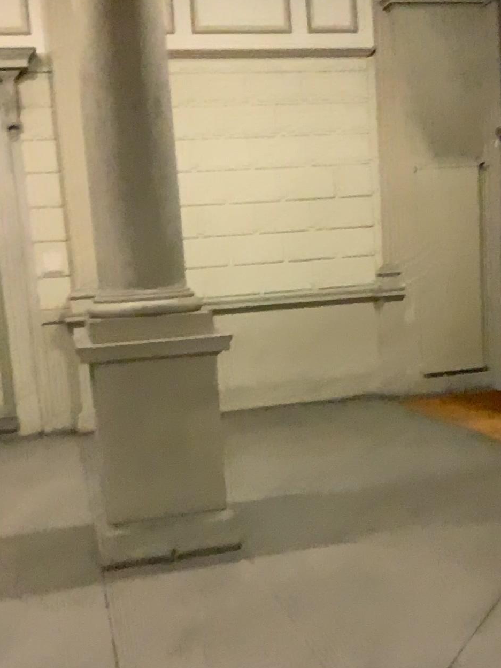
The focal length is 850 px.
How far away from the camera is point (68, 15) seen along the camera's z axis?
16.6 feet

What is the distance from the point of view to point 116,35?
500 cm

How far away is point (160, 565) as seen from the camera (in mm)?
4913

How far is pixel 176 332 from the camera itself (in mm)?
5006

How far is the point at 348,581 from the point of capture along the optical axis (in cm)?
447

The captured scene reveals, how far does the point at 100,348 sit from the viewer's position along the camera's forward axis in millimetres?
4876

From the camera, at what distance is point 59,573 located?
4908 mm
